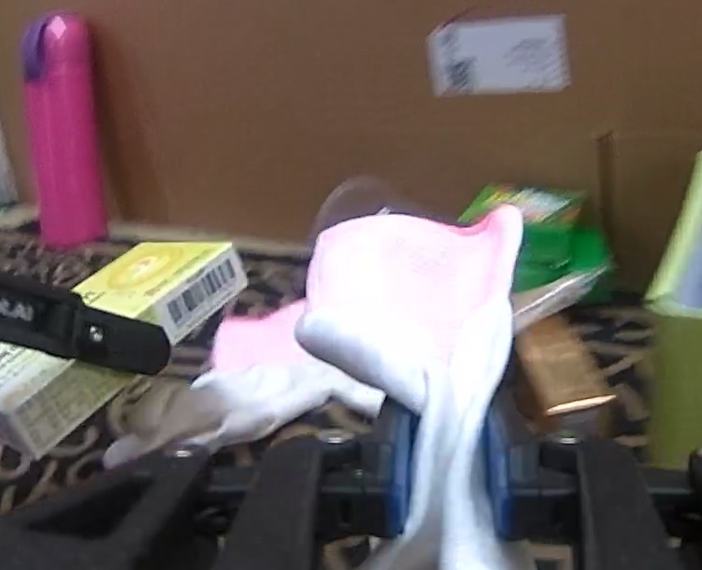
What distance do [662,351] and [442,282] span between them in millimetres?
91

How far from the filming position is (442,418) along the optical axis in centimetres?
12.9

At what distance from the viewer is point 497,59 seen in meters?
0.375

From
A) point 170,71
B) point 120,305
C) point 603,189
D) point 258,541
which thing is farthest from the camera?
point 170,71

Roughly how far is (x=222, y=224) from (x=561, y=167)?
0.288 meters

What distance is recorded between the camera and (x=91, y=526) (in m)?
0.076

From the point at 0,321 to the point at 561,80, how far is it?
31.0 centimetres

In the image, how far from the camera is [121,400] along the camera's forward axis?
1.179 feet

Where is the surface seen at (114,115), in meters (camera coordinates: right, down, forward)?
(-0.214, -0.147, 0.582)

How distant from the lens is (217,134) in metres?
0.522

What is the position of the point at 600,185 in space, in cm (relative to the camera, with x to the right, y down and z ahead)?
(14.2, -5.7, 37.7)

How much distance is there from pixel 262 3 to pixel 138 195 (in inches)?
9.38

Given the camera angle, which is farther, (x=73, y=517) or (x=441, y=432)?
(x=441, y=432)

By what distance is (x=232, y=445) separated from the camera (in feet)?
0.909

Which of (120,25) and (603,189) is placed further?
(120,25)

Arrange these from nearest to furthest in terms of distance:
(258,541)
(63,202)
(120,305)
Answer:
(258,541) → (120,305) → (63,202)

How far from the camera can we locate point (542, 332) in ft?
0.985

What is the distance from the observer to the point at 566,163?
0.382 metres

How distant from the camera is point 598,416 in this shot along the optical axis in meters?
0.254

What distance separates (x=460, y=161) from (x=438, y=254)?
27.1 centimetres

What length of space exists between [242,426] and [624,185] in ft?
0.809

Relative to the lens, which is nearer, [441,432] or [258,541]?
[258,541]

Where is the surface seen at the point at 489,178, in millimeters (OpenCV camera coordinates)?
(84, -65, 414)
